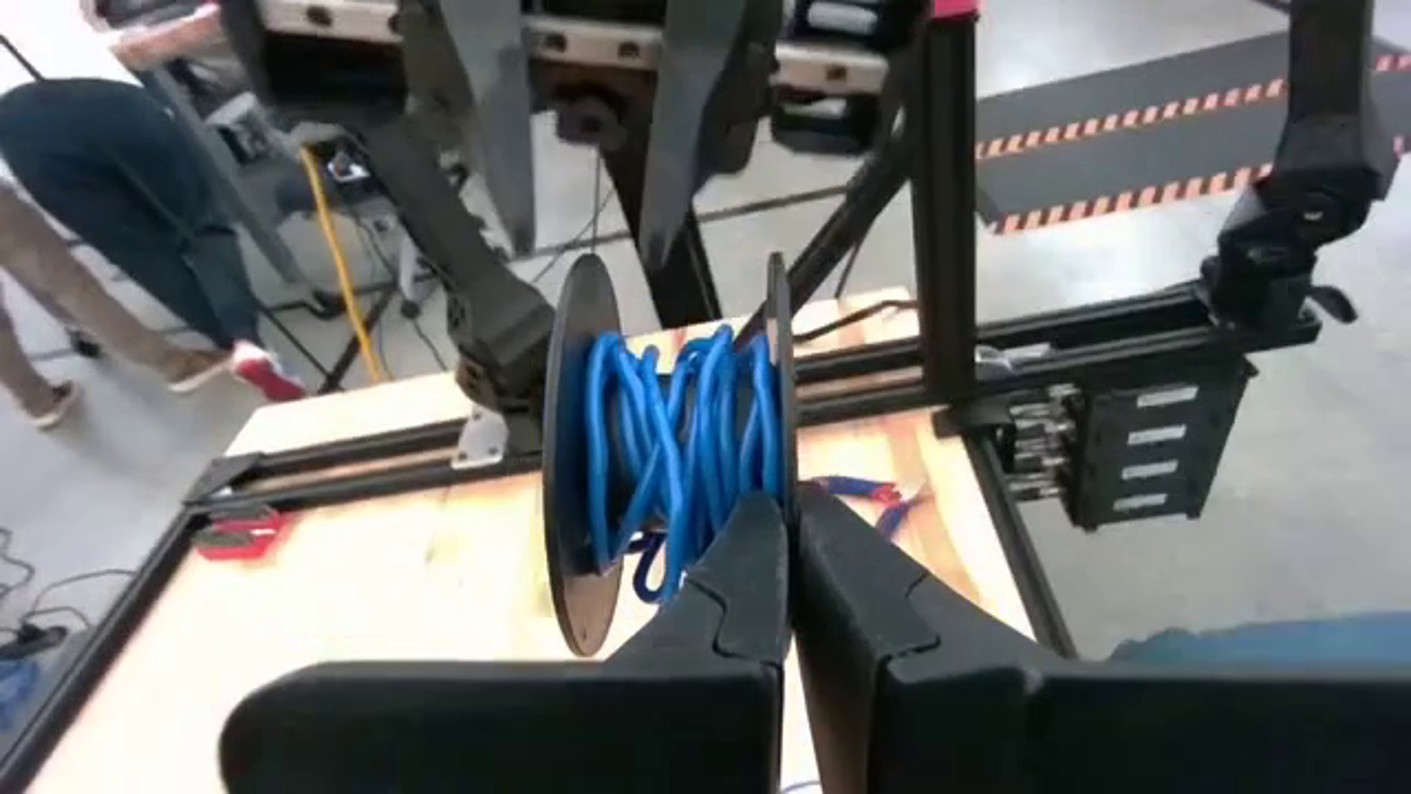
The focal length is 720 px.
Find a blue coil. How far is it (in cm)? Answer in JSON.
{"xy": [693, 481], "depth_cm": 11.5}
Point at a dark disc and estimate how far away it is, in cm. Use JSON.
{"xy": [585, 587], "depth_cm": 11.6}
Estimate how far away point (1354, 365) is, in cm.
153.8
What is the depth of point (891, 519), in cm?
52.2
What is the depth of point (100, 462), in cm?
231.5
